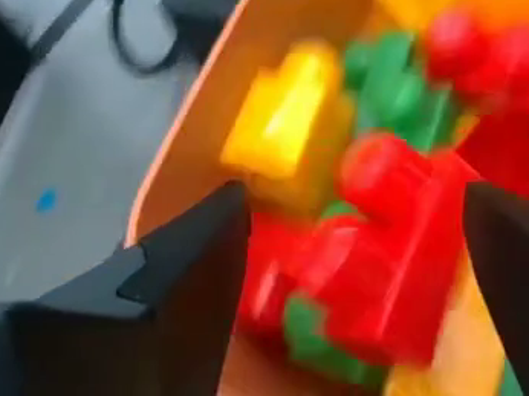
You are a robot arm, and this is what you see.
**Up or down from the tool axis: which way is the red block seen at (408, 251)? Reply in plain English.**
In the gripper's frame, pointing straight at the red block seen at (408, 251) requires the gripper to move down.

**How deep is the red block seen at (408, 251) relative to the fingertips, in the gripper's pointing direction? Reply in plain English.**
Along the gripper's pointing direction, the red block seen at (408, 251) lies ahead of the fingertips by 3.9 centimeters.

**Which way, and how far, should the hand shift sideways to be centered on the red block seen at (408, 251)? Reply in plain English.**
Measured sideways from the fingers, the position of the red block seen at (408, 251) is 2.0 centimeters to the right.

